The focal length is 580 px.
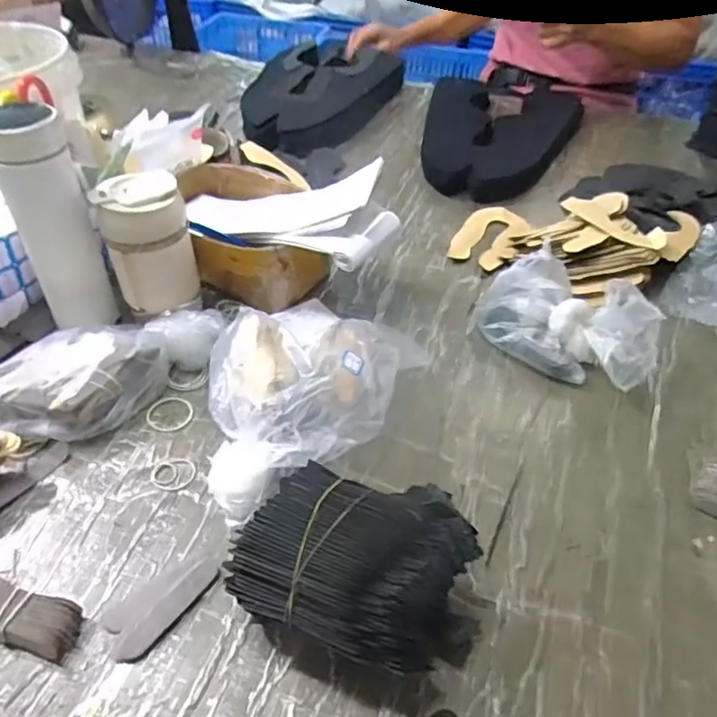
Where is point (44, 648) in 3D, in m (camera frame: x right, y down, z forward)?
(-0.215, 0.198, 0.398)

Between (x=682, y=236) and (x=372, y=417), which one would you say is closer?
(x=372, y=417)

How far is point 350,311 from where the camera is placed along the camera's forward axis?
0.67 metres

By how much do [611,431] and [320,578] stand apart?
1.073 ft

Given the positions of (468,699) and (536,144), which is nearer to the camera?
(468,699)

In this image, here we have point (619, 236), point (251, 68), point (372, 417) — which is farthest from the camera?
point (251, 68)

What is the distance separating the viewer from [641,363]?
55.9cm

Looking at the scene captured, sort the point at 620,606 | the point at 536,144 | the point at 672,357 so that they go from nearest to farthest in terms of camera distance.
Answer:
the point at 620,606
the point at 672,357
the point at 536,144

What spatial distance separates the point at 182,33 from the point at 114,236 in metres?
0.87

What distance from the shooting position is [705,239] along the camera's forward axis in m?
0.71

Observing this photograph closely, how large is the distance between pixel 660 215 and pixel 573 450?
1.252ft

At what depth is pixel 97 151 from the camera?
65.7 centimetres

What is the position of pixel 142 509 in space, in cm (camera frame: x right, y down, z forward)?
(-18.0, 12.5, 48.5)

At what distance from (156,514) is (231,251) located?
27.8cm

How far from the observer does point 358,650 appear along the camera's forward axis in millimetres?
358

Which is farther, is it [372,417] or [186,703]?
[372,417]

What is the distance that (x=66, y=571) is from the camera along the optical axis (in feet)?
1.46

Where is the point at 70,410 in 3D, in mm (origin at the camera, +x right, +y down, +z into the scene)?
(-253, 46, 512)

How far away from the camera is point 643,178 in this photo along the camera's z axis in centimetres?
83.0

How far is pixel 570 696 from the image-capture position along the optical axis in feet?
1.27

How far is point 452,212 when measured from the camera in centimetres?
80.9

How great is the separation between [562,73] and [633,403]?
788 mm

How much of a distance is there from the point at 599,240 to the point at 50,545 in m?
0.63
